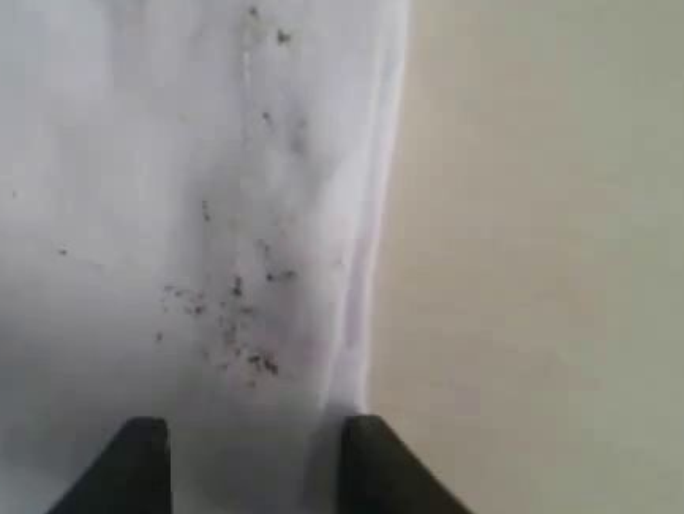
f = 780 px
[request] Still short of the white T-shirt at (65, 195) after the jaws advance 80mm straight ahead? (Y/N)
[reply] N
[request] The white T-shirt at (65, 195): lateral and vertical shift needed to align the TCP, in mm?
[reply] Slide 33mm left and 36mm up.
